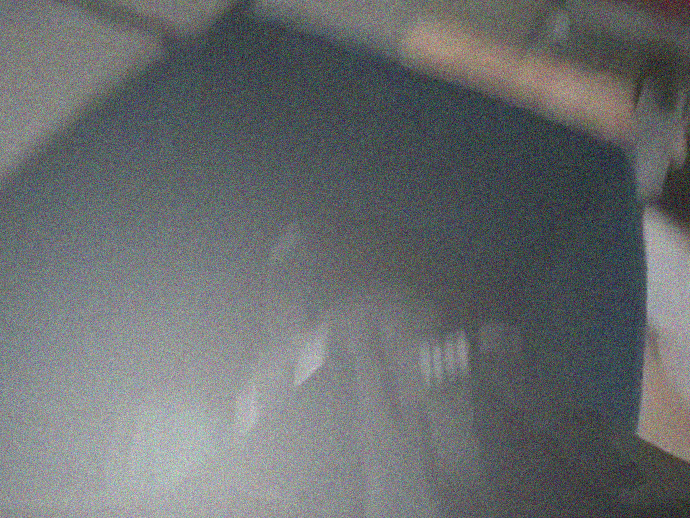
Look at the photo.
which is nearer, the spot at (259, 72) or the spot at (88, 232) The spot at (88, 232) is closer.
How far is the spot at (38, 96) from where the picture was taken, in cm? Looks like 164.8 cm.
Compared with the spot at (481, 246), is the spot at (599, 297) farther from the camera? no
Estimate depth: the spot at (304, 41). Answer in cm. The camera is 35.3 cm from the spot at (304, 41).
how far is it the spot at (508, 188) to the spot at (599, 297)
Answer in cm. Around 8.9 cm.
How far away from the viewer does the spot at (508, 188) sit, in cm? Depth: 34.7 cm.
